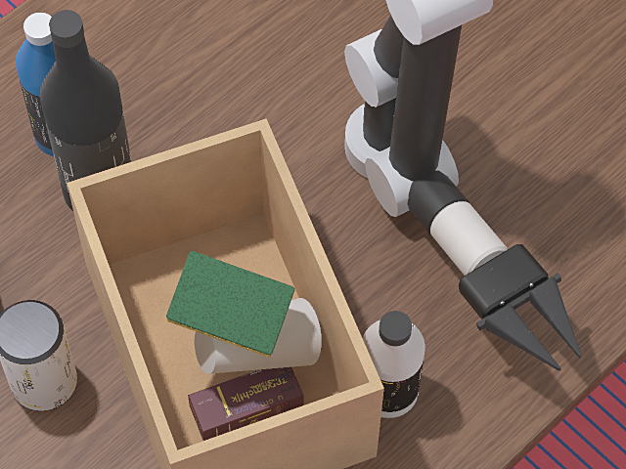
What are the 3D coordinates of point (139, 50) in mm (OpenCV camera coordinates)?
(-190, -202, 1941)

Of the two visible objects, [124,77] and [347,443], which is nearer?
[347,443]

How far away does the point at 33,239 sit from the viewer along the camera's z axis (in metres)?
1.830

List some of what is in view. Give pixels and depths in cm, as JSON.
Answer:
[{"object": "can", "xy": [36, 356], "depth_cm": 163.6}, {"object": "bottle", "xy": [81, 106], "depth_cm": 166.4}]

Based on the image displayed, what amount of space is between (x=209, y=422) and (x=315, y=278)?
0.175 metres

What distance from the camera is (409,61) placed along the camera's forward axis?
160.8 centimetres

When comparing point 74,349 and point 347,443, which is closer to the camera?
point 347,443

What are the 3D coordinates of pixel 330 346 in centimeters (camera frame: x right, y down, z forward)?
(1.7, 10.8, 171.2)

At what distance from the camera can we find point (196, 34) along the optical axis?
1.951 meters

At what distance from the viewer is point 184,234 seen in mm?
1818

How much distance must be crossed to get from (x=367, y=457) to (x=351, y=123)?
1.188ft

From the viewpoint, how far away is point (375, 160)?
1.783m

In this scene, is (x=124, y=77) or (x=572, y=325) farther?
(x=124, y=77)

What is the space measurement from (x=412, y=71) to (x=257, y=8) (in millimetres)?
396

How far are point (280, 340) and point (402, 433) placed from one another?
162 mm

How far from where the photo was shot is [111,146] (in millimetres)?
1730

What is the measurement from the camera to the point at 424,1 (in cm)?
150.9

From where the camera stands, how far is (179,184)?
1.727 metres
